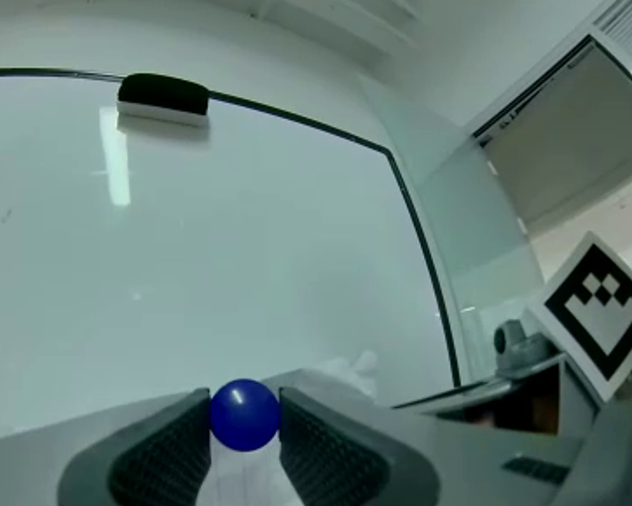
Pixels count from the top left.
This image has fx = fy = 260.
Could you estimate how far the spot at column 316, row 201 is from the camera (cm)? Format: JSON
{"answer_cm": 35.1}
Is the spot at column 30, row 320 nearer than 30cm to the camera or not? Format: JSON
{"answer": true}
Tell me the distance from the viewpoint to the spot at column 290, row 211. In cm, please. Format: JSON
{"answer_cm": 31.6}
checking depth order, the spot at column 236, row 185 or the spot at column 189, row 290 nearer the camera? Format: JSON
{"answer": "spot at column 189, row 290"}
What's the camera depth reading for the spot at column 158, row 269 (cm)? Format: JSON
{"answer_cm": 19.7}
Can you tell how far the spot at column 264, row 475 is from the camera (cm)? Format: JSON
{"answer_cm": 17.6}
